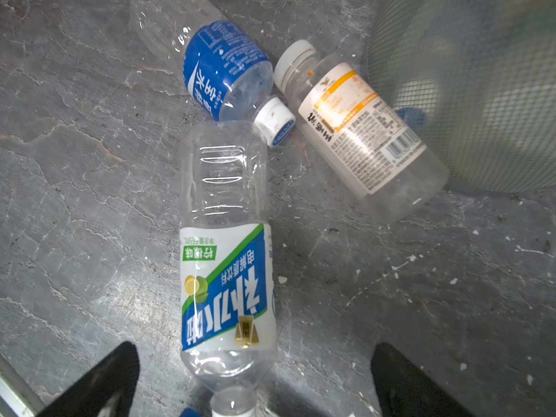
With x increasing toward the image's left edge, which of the blue label at <222, 52> or the bottle at <386, 165> has the larger x?
Answer:
the blue label
With the photo rotated by two full turns, is the bottle at <386, 165> to the right or left of the blue label at <222, 52>?
Answer:
right
